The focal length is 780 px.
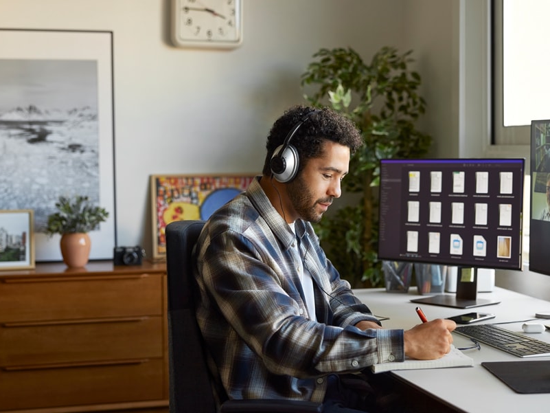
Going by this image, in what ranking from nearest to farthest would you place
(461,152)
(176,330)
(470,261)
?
(176,330) < (470,261) < (461,152)

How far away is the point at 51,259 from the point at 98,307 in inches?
18.5

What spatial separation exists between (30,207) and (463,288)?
2188 millimetres

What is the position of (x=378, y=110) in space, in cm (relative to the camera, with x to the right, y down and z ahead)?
(54, -50, 403)

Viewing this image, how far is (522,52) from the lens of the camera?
3.13 m

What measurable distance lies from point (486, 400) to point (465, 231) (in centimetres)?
106

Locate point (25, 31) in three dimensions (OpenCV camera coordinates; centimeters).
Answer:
(-117, -82, 376)

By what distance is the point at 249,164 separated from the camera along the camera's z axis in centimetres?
399

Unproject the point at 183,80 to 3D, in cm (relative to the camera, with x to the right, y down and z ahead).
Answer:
(-45, -62, 391)

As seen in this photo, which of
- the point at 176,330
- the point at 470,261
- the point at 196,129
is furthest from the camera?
the point at 196,129

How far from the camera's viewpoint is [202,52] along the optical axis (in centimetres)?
392

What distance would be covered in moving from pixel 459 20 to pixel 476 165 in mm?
1081

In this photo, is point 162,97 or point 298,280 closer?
point 298,280

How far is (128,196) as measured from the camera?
3.89 meters

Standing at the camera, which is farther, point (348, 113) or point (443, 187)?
point (348, 113)

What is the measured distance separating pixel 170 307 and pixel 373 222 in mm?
2134

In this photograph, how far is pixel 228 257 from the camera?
67.6 inches

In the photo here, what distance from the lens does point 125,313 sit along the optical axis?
3.51 metres

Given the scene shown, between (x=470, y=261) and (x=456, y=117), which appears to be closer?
(x=470, y=261)

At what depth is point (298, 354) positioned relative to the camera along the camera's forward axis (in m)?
1.63

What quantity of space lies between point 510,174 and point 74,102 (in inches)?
88.0

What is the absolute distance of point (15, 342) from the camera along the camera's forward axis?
345cm

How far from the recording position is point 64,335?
3.47m
